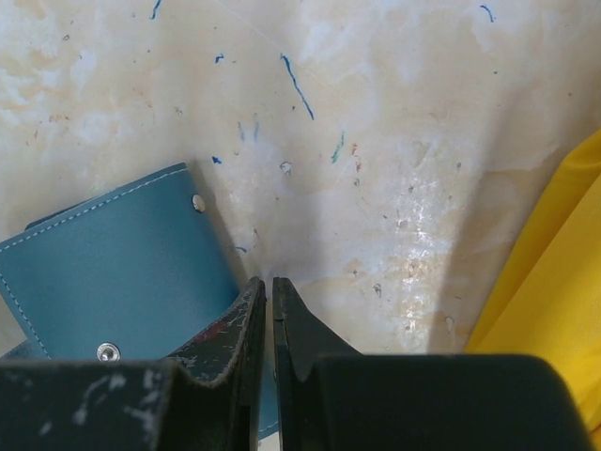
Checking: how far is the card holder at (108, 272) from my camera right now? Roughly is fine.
137mm
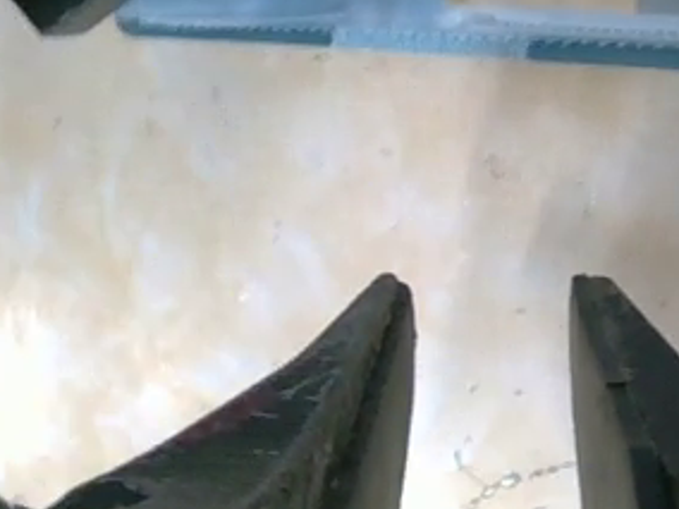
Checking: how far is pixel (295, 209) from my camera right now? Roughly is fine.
207mm
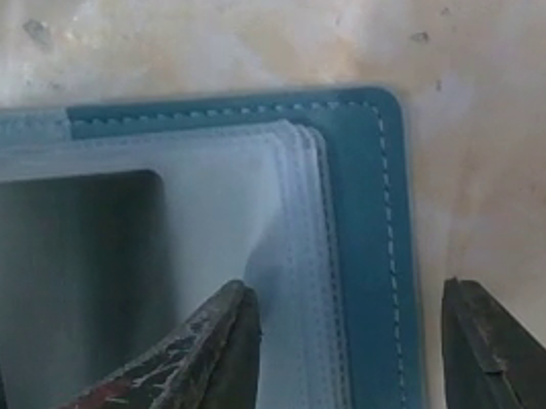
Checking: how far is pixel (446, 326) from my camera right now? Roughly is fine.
133mm
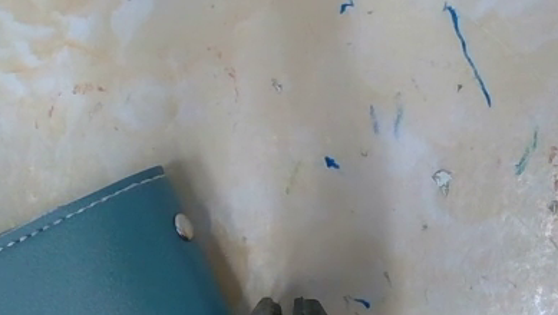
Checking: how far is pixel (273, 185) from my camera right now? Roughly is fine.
149mm
